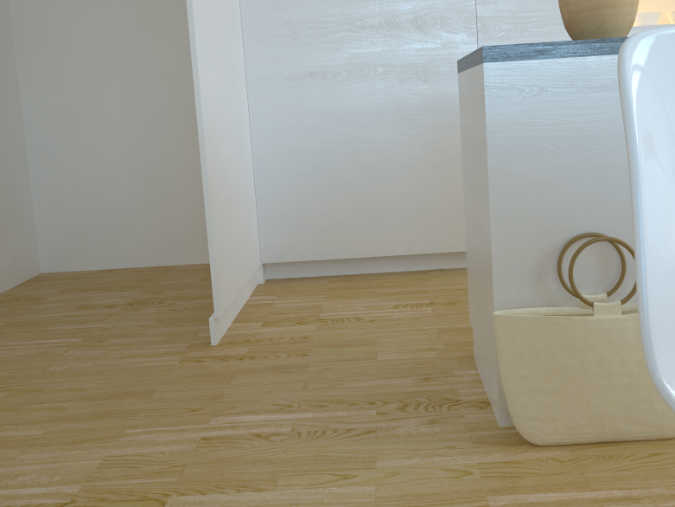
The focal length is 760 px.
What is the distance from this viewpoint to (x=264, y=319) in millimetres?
3127

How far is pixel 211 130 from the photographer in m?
2.81

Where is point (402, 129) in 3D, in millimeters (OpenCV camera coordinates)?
(308, -589, 3595)

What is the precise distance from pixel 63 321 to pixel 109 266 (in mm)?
1118

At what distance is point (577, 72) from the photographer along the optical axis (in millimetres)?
1776

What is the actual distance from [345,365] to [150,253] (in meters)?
2.21

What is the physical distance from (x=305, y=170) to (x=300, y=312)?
79 cm

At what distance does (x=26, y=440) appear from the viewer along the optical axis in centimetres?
212

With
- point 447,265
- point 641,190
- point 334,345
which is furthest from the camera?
point 447,265

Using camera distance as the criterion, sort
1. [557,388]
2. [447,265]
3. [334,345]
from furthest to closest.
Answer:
[447,265] > [334,345] > [557,388]

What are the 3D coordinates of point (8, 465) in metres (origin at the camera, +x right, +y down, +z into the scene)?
(-0.81, 0.52, 1.98)

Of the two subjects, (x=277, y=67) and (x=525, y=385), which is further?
(x=277, y=67)

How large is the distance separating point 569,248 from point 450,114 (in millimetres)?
1831

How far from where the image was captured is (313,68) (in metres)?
3.56

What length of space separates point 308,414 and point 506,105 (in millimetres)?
988

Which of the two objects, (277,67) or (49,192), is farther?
(49,192)

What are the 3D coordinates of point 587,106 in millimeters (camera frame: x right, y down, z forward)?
(599, -351, 1790)

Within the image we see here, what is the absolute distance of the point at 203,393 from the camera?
93.0 inches

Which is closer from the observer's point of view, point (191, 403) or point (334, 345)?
point (191, 403)

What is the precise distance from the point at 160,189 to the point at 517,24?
7.03ft

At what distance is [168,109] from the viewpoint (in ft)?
13.9

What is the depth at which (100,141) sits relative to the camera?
4.30 meters

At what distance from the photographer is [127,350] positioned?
9.36 ft
